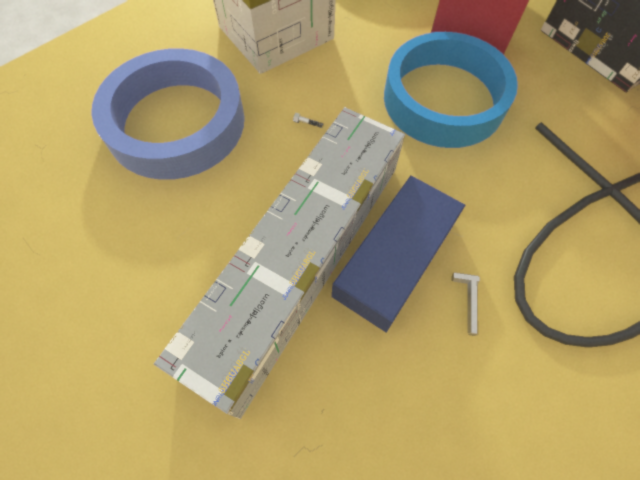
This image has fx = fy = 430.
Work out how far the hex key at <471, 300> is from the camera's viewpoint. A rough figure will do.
26 cm
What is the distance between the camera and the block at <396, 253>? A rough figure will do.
25 cm
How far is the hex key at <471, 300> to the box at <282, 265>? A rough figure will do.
12 cm
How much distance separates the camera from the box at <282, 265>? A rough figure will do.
23 cm
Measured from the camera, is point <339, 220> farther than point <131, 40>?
no
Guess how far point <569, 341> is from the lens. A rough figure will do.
24 cm
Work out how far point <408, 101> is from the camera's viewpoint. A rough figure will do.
30 cm
